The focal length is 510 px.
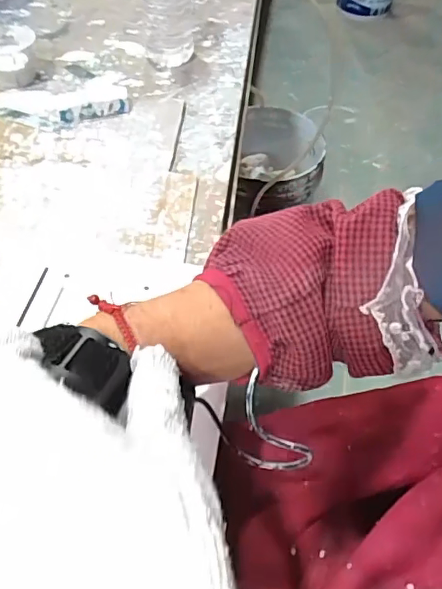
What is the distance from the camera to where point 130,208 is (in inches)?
17.89

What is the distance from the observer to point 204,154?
0.512m

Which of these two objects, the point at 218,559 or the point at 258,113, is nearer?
the point at 218,559

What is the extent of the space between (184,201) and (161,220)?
3.1 centimetres

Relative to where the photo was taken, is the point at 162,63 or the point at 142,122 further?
the point at 162,63

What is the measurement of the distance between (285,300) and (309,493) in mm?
208

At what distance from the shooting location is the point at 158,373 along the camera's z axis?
0.237 m

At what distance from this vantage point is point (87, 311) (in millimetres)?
379

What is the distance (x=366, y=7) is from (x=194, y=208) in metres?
2.391

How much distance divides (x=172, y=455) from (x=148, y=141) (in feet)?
1.270

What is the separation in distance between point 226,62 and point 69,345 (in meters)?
0.506

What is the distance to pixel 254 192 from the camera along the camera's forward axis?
1179mm

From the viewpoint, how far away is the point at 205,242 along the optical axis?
1.450 ft

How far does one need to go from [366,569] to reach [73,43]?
2.129 ft

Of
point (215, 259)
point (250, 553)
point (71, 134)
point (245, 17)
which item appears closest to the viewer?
point (215, 259)

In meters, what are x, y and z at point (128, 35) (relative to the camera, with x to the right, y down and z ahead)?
(-0.123, -0.342, 0.652)

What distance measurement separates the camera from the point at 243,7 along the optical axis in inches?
28.28

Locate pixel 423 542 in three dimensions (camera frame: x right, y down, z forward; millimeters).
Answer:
(113, 138, 299)

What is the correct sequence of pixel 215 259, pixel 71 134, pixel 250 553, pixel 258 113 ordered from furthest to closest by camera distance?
pixel 258 113 > pixel 71 134 > pixel 250 553 > pixel 215 259

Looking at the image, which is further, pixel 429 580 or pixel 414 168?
pixel 414 168

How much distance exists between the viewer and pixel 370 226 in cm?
25.4

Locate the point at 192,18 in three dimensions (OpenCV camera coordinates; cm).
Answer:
(-4.0, -38.0, 67.8)

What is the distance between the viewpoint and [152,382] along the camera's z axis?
9.12 inches
